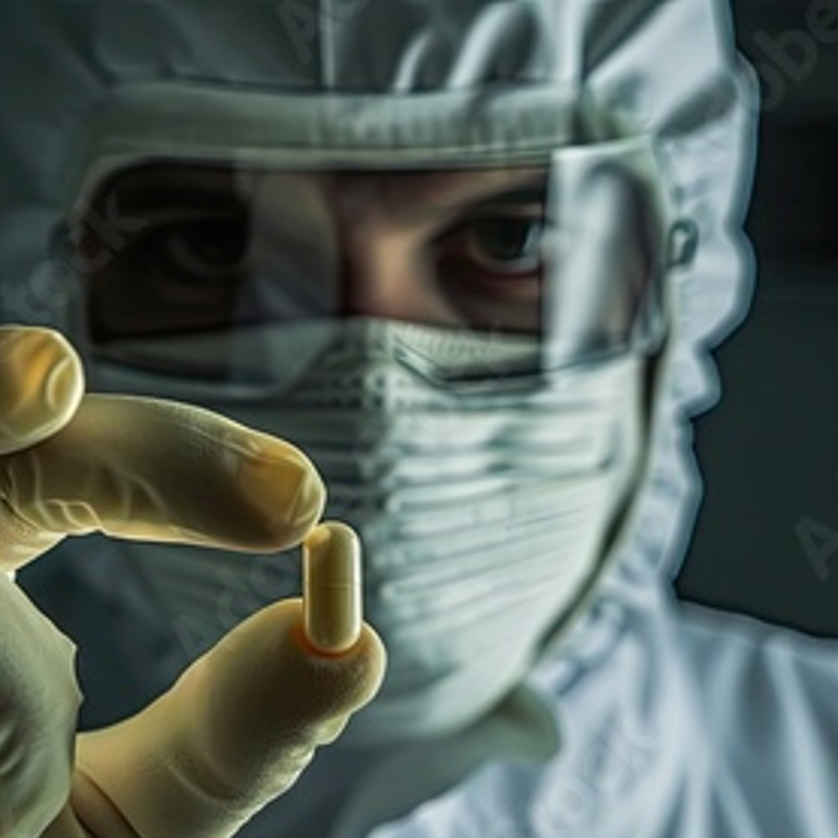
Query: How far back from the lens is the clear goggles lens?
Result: Approximately 76.5cm.
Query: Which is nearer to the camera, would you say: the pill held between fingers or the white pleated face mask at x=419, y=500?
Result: The pill held between fingers.
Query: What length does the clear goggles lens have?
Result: Approximately 15.4cm.
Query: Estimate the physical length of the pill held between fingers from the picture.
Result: Approximately 2.3cm.
